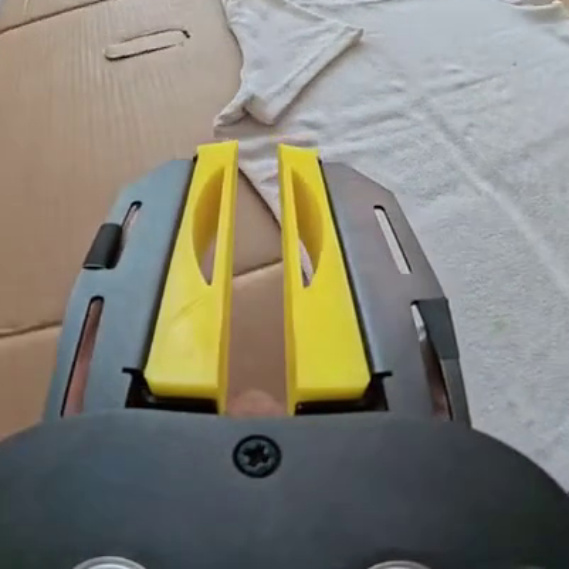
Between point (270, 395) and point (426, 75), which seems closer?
point (270, 395)

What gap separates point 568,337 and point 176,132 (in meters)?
0.461

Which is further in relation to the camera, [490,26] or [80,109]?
[490,26]

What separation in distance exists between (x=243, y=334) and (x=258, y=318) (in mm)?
19

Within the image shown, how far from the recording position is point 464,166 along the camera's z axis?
0.402 m

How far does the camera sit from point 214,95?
1.454 feet

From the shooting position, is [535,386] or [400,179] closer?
[535,386]

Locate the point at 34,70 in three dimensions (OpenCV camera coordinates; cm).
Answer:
(-38.0, -29.8, 46.4)

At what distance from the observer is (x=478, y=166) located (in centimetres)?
40.3

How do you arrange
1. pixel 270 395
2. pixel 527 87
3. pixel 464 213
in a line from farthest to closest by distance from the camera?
pixel 527 87 > pixel 464 213 > pixel 270 395

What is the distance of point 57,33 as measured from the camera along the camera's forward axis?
0.501m

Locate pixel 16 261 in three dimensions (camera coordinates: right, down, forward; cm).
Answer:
(-26.5, -0.6, 34.9)

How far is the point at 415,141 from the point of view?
41.4cm

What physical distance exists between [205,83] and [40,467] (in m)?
0.492

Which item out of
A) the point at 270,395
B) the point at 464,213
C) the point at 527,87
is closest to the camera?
the point at 270,395

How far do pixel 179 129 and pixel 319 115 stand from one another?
164 millimetres

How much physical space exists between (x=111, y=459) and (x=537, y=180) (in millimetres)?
480

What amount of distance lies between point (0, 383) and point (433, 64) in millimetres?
616

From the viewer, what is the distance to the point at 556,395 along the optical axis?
32.1 centimetres

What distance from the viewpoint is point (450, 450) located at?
6.0 cm

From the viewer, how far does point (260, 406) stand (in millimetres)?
317

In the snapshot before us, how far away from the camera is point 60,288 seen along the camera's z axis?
1.121 feet

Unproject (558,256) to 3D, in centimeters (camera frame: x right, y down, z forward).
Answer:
(28.0, -0.9, 36.7)
